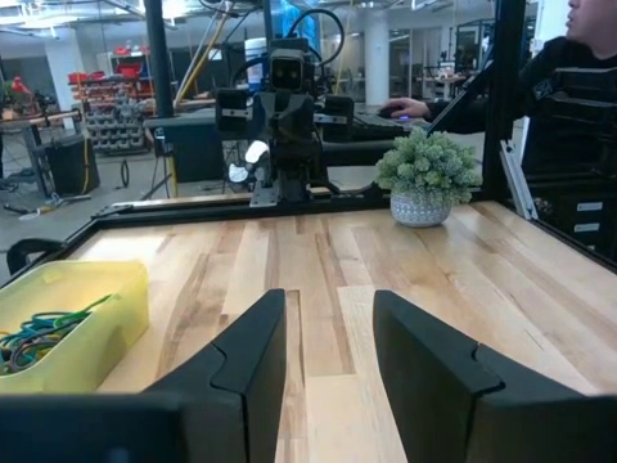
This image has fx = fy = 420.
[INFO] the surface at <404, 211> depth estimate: 0.51 meters
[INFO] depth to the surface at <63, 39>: 3.40 meters
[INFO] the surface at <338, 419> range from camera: 0.26 meters
